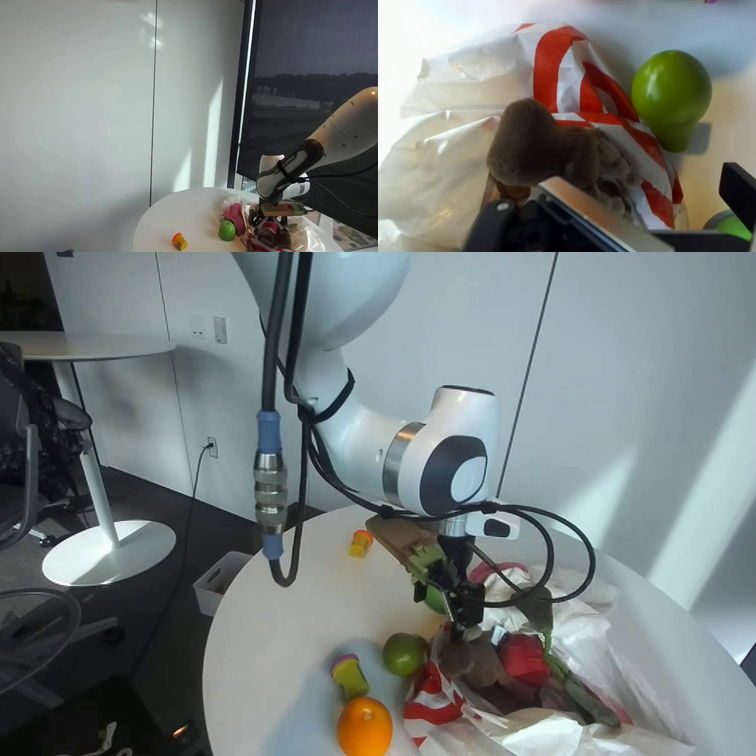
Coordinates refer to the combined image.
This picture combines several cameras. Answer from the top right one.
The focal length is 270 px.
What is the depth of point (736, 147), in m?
0.278
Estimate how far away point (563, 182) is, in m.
0.118
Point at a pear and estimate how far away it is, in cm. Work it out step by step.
Pixel: (673, 92)
Endpoints: (651, 131), (690, 55)
Span in pixels = sqrt((690 - 651)**2 + (131 - 55)**2) = 85 px
True span ~ 6.9 cm
Depth = focal length * true span / span in pixels = 270 * 6.9 / 85 = 21.9 cm
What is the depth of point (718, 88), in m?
0.260
